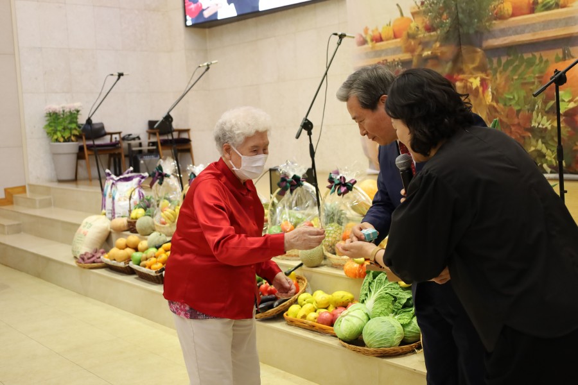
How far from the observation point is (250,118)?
7.79 ft

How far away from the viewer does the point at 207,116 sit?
1086 cm

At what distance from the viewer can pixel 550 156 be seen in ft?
17.2

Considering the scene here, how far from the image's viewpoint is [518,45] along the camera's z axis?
5.30 meters

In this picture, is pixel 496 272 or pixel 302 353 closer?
pixel 496 272

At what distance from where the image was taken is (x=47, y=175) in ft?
31.2

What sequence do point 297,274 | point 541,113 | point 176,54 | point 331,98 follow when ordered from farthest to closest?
point 176,54, point 331,98, point 541,113, point 297,274

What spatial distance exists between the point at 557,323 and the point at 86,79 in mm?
9443

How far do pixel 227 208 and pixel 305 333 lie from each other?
1.40 meters

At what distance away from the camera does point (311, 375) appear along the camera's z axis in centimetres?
346

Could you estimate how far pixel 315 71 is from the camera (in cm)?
902

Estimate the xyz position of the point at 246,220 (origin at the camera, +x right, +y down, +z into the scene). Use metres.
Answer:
(-0.17, 0.11, 2.43)

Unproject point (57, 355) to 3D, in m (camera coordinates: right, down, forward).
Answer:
(-1.55, 1.09, 4.20)

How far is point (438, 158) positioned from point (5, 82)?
9.02 m

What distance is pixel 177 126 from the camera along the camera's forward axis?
35.4 feet

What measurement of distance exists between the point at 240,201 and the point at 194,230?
0.73 ft

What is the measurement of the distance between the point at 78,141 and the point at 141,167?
1.05 meters

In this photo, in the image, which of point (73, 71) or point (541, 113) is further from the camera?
point (73, 71)

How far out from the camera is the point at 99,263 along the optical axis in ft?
18.3

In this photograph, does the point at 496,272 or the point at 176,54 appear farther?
the point at 176,54

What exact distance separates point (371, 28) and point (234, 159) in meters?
4.51

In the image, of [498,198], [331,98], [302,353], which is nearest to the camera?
[498,198]

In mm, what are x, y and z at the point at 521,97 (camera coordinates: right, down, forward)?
(1972, -810, 5332)
